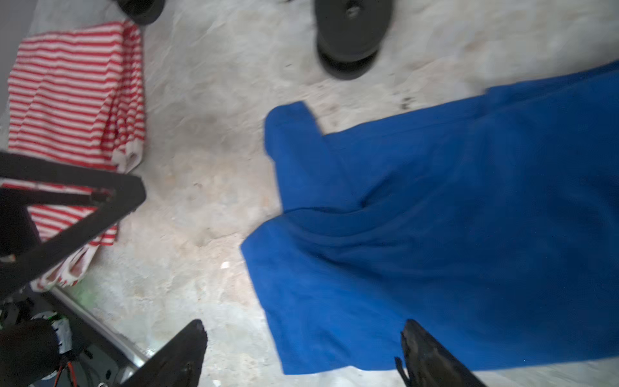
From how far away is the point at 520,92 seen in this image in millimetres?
164

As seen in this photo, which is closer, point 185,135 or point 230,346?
point 230,346

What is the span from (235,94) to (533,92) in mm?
254

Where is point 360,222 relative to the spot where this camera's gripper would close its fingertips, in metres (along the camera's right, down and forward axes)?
(0.055, -0.038, 0.094)

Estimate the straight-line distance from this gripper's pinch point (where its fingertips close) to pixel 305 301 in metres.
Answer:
0.106

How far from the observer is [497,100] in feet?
0.543

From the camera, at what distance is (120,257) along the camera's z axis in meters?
0.260

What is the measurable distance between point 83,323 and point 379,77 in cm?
41.4

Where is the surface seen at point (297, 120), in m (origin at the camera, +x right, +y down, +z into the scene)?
(-0.001, -0.076, 0.204)

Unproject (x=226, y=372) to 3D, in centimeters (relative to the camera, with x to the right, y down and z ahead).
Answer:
(-7.3, 15.6, 22.1)

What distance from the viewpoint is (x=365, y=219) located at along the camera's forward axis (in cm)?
18.8

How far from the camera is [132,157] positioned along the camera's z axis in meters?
0.259

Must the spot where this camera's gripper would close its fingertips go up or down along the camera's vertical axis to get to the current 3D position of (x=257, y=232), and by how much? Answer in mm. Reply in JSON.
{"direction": "up", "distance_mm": 29}

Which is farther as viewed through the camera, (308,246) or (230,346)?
(230,346)

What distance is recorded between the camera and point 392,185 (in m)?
0.187

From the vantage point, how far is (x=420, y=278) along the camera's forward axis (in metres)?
0.176

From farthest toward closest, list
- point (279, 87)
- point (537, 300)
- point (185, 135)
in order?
1. point (185, 135)
2. point (279, 87)
3. point (537, 300)

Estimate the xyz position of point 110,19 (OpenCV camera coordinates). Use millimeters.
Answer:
(-243, -230, 282)

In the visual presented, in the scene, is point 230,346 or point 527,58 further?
point 230,346

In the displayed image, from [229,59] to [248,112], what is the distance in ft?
0.204

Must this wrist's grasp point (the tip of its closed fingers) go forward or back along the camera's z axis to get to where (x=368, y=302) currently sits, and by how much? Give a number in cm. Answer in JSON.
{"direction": "forward", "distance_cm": 8.5}

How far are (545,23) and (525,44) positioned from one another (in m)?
0.018

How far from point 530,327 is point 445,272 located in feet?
0.198

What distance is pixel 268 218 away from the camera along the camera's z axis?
0.710ft

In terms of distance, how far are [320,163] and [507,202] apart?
14.6 centimetres

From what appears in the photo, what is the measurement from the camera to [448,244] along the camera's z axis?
17.3cm

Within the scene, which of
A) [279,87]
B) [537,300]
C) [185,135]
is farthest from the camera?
[185,135]
